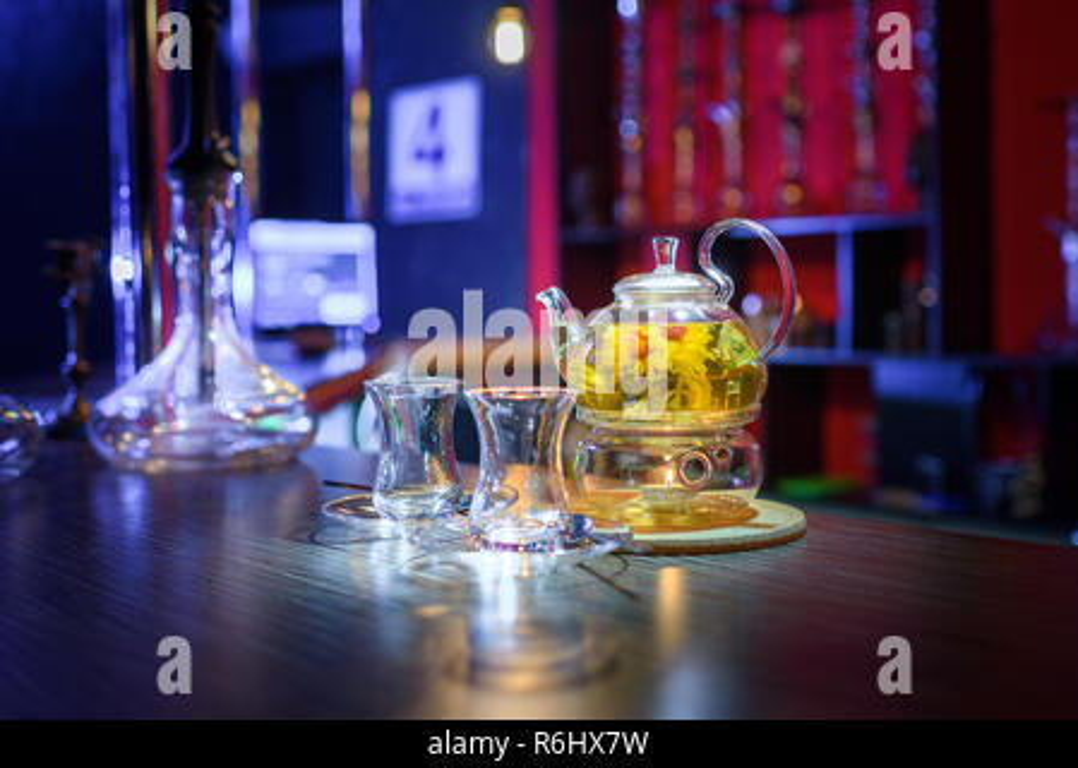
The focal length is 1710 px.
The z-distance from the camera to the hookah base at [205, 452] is 152.5 cm.
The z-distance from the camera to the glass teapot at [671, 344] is 119.3 cm.
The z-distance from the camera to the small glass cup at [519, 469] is 109.0 cm.
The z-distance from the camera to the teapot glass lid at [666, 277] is 122.4 cm.
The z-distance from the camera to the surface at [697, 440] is 119.9 cm.
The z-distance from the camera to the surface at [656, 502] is 122.7 cm.
